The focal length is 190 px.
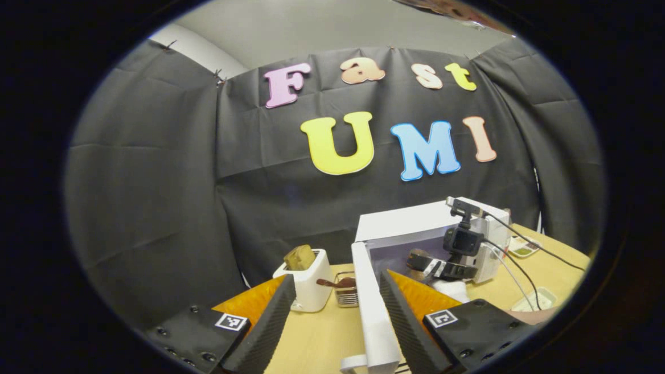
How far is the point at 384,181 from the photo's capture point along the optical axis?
33.47 inches

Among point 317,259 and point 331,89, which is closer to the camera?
point 317,259

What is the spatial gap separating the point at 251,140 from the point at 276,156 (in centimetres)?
18.8

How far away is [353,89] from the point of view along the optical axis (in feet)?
2.917

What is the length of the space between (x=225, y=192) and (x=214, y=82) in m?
0.877

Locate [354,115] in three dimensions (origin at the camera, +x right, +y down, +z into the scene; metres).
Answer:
(0.114, -0.418, 0.862)

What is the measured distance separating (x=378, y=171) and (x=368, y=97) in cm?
47.7

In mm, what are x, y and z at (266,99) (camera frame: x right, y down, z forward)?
(-386, -590, 909)

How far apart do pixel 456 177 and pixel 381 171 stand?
1.419 ft

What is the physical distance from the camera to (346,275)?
554 millimetres

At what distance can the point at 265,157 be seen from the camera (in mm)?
853

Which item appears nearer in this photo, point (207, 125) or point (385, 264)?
point (385, 264)

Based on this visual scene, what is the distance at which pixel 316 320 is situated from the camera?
0.419 m

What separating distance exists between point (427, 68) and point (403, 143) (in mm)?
736

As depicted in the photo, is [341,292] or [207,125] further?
[207,125]

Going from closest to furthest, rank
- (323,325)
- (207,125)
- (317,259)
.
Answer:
1. (323,325)
2. (317,259)
3. (207,125)

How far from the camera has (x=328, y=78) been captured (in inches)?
36.01

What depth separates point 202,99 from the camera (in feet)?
2.463

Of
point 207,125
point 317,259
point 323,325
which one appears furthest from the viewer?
point 207,125

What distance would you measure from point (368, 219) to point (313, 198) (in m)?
0.309

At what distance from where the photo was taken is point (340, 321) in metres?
0.405

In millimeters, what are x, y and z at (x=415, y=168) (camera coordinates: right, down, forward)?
(412, -109, 837)

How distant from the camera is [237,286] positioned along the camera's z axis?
0.706 meters
